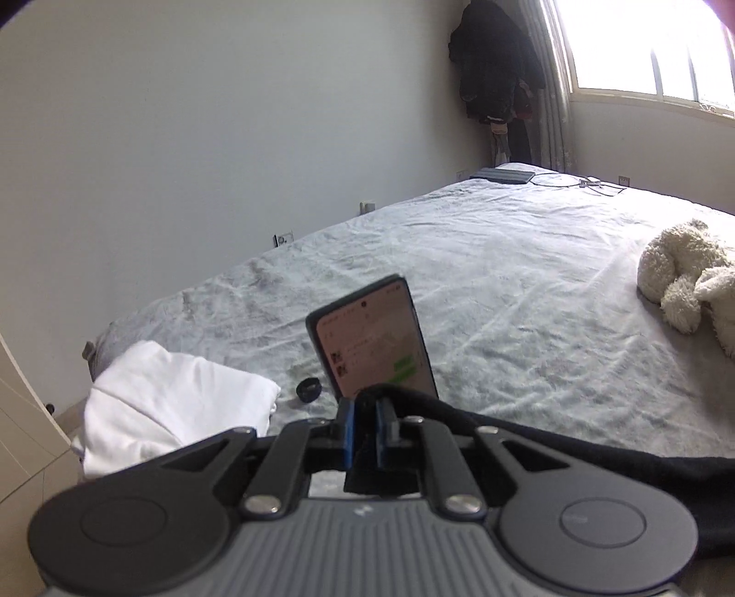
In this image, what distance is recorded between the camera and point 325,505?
61mm

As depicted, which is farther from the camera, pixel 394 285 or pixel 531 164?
pixel 531 164

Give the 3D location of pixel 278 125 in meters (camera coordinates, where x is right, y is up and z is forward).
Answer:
(-0.363, 0.857, 1.276)

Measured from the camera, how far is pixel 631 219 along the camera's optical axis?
0.667 metres

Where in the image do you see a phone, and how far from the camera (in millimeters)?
(375,340), 220 millimeters

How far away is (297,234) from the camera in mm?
1516

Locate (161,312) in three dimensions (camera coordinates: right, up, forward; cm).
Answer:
(-39.4, 2.1, 59.4)

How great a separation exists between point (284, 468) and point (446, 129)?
227.6 cm

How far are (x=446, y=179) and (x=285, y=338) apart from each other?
191.3 cm

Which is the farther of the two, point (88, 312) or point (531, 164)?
point (531, 164)

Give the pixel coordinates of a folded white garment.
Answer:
(175, 404)

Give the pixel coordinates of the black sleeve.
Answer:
(613, 457)

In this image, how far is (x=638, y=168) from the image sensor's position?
1.521 metres

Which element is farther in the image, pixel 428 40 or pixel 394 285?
pixel 428 40

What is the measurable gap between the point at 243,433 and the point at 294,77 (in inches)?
64.13

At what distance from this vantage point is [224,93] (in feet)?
3.535

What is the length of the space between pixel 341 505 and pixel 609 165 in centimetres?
256.0

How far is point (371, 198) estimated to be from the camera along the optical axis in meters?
1.709

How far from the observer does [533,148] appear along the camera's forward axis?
6.441 ft

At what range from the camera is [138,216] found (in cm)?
104.7
